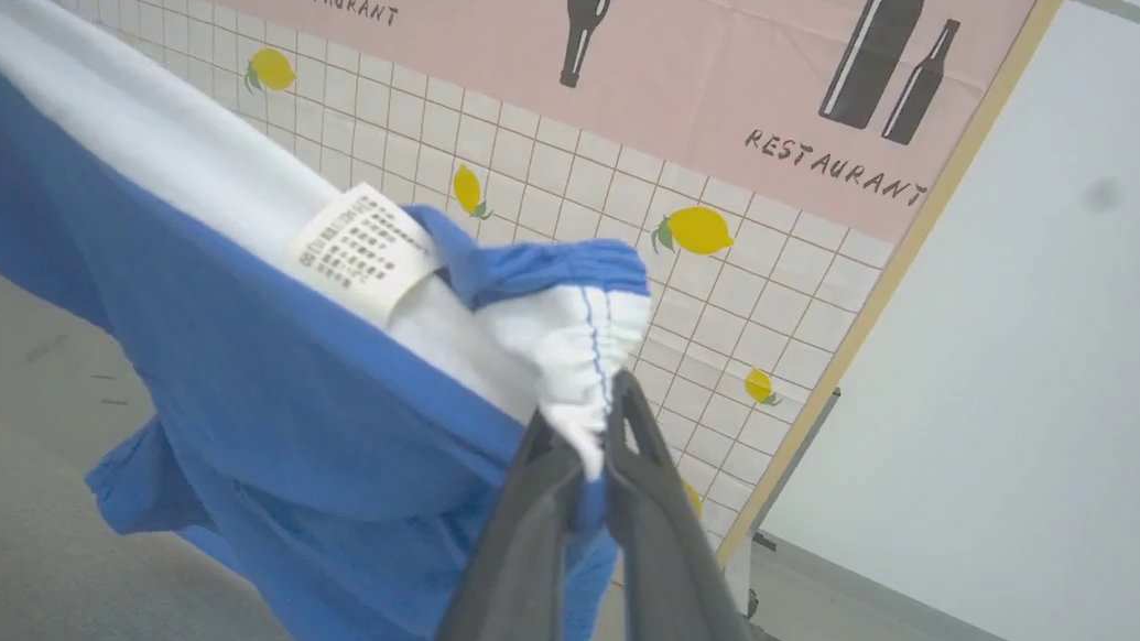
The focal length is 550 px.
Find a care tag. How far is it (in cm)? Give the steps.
Pixel: (362, 250)
Endpoints: (328, 295), (403, 212)
Apparent size = sqrt((403 - 328)^2 + (295 - 212)^2) = 112 px
Actual size ≈ 2.4 cm
Distance = focal length * actual size / apparent size = 550 * 2.4 / 112 = 11.8 cm
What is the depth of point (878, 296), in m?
0.55
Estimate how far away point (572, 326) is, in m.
0.09
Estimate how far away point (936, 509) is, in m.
0.77
